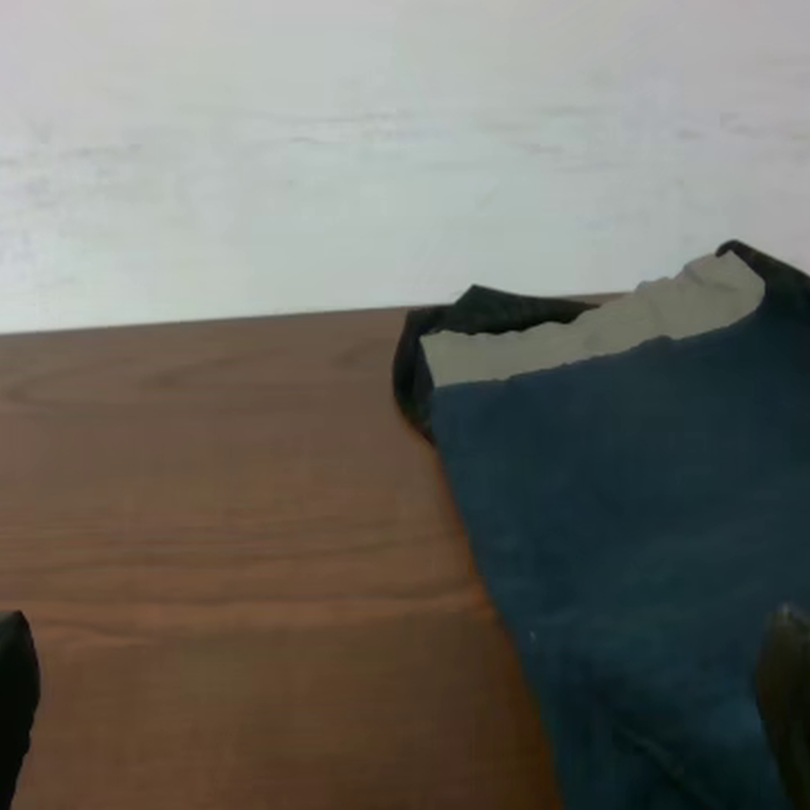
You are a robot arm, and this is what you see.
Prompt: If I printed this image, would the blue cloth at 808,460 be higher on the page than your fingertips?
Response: yes

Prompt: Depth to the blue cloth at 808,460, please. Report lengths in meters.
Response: 0.366 meters

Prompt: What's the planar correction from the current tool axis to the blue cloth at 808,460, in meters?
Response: 0.209 meters right; 0.107 meters down

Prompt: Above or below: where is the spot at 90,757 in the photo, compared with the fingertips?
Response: below

